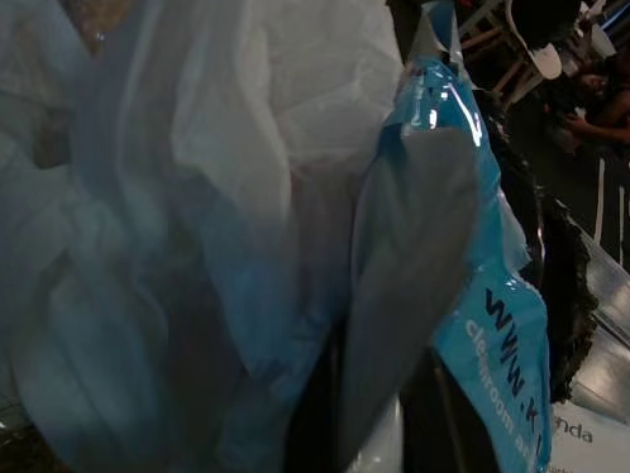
Question: Determine whether the blue wrapper near (482, 318) is positioned farther from the camera than the surface at (523, 387).
a. No
b. Yes
Answer: a. No

Question: Can you tell me whether the surface at (327, 314) or the surface at (300, 421) is closer to the camera?
a. the surface at (327, 314)
b. the surface at (300, 421)
Answer: b. the surface at (300, 421)

Question: Please give distance of the surface at (327, 314) from the blue wrapper near (482, 318).
a. 29 mm
b. 49 mm
c. 84 mm
Answer: a. 29 mm

